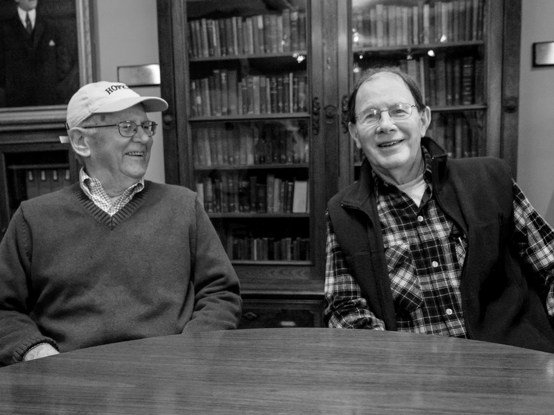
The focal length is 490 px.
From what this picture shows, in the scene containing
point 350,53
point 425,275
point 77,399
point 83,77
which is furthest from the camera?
point 83,77

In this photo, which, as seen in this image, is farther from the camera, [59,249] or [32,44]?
[32,44]

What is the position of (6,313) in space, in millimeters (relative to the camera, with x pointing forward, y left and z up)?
(1294, 715, -281)

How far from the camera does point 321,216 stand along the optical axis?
8.20ft

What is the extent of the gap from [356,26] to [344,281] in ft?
5.28

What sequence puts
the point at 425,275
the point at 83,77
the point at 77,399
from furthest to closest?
the point at 83,77
the point at 425,275
the point at 77,399

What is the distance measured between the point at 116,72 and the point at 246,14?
1050 mm

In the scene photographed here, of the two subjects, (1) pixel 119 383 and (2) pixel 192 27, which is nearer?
(1) pixel 119 383

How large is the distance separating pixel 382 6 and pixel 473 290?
1.77 m

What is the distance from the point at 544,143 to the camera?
107 inches

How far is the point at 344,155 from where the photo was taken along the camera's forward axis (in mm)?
2460

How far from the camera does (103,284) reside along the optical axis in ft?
4.44

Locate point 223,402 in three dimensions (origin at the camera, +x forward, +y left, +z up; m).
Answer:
(0.68, 0.07, -0.27)

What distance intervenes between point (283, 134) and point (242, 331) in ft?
5.75

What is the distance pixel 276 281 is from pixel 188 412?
1.90 m

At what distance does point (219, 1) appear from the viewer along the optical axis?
2.63m

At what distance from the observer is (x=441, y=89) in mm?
2509

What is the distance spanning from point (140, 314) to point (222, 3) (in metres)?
1.91

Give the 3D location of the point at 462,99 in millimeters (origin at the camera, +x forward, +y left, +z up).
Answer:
(2471, -950, 554)

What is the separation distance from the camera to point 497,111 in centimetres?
233

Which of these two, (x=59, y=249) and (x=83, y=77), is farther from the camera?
(x=83, y=77)

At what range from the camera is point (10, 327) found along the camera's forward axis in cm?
124

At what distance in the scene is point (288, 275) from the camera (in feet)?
8.35
